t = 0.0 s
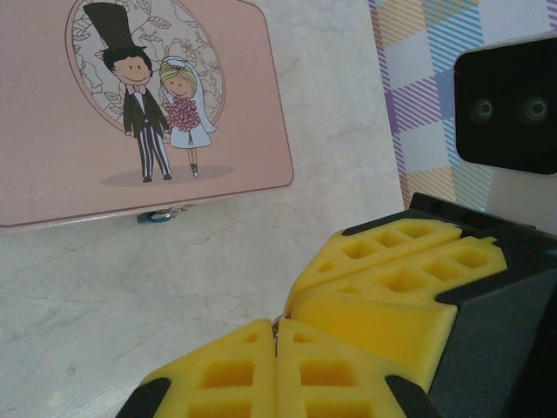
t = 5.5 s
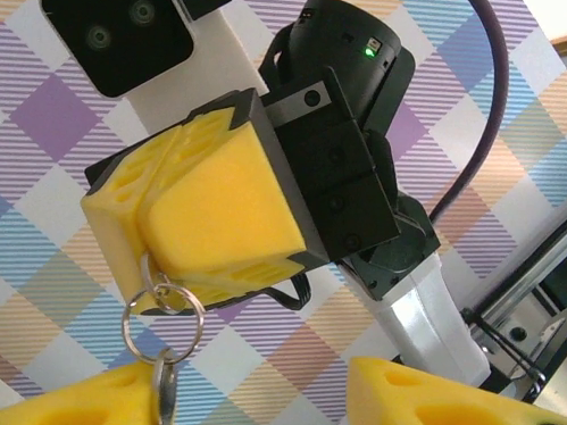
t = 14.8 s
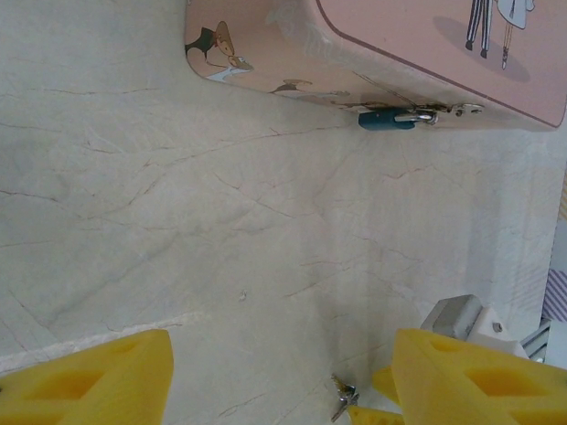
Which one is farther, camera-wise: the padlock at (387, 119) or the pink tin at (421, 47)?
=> padlock
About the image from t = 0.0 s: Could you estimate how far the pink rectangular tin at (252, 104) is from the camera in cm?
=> 30.5
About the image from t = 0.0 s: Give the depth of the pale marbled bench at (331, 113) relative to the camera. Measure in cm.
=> 53.2
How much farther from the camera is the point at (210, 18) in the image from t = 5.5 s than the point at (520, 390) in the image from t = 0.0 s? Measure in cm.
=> 5.6
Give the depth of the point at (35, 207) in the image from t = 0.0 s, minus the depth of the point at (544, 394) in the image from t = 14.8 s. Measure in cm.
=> 12.7
